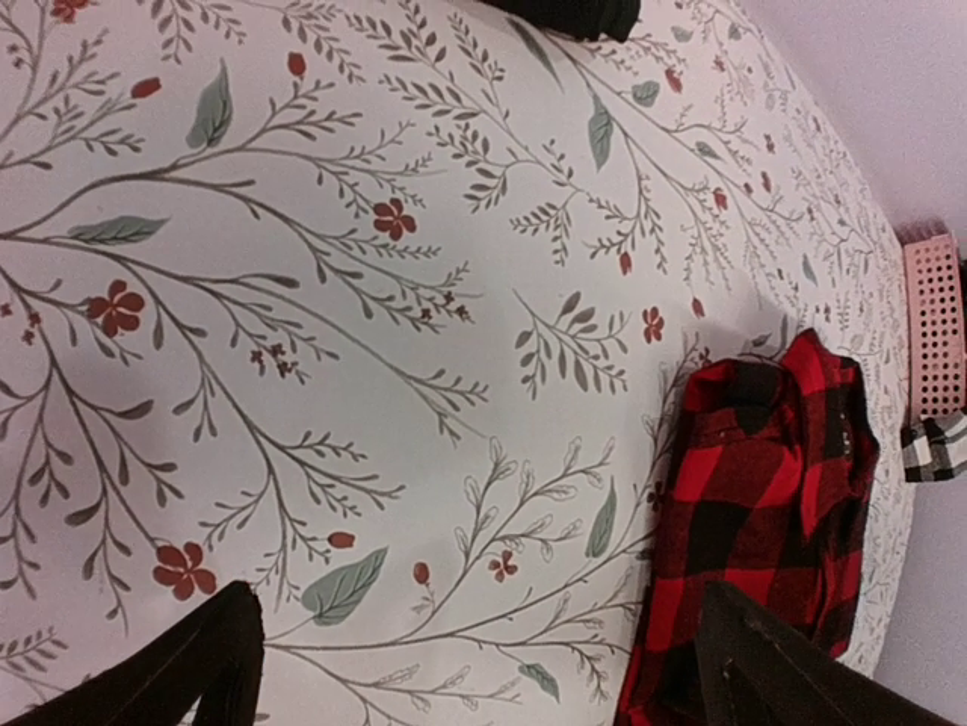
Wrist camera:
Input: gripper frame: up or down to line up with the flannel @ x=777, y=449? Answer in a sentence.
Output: To aim directly at the flannel @ x=777, y=449, the end effector must shift, in its own frame, down.
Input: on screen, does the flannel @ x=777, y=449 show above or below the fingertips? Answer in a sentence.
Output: The flannel @ x=777, y=449 appears above the fingertips in the image.
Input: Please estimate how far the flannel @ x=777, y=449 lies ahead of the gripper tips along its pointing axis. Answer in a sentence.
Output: The remaining forward travel before the fingers are even with the flannel @ x=777, y=449 is 0.109 m.
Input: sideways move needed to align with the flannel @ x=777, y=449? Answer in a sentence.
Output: The horizontal offset in the image from the tool tip to the flannel @ x=777, y=449 is 0.138 m to the right.
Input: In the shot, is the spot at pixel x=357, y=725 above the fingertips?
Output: No.
